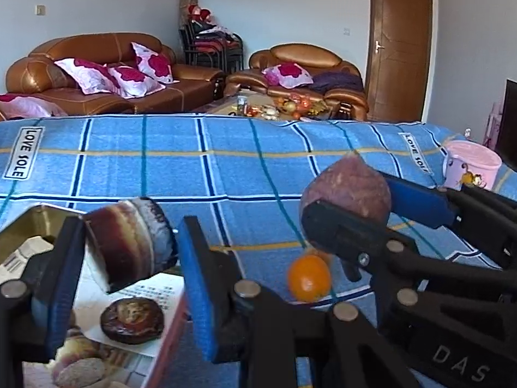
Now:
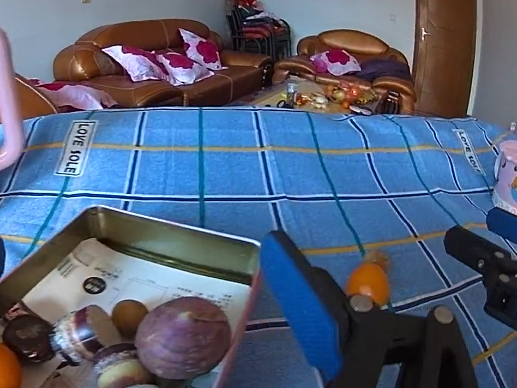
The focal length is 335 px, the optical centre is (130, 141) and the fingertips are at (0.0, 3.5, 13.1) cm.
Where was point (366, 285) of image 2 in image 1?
[307, 277]
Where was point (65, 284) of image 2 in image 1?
[11, 278]
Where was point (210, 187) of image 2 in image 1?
[152, 189]
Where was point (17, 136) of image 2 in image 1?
out of view
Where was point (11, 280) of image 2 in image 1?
out of view
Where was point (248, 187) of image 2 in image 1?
[190, 189]
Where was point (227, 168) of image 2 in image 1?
[169, 171]
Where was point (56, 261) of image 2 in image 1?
[3, 258]
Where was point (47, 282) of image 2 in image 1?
out of view
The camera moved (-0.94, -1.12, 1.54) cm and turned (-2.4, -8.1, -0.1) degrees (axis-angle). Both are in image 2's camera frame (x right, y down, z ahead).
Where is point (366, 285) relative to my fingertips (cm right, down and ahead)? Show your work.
Match in image 1: (307, 277)
Lens distortion: too large to triangulate
Depth by eye ~ 18.0 cm
Right of the camera ~ 17.0 cm
Down from the camera ~ 10.4 cm
Offset = (right, down, depth) - fingertips = (17.0, 10.4, 18.0) - (0.0, 3.5, 13.1) = (17.0, 6.9, 4.9) cm
Would the fingertips close on that exact spot? no
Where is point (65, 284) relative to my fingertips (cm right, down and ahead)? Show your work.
Match in image 1: (11, 278)
Lens distortion: too large to triangulate
Depth by eye ~ 24.3 cm
Right of the camera ~ -5.1 cm
Down from the camera ~ 11.2 cm
Offset = (right, down, depth) - fingertips = (-5.1, 11.2, 24.3) - (0.0, 3.5, 13.1) = (-5.1, 7.7, 11.2) cm
Would the fingertips close on that exact spot? no
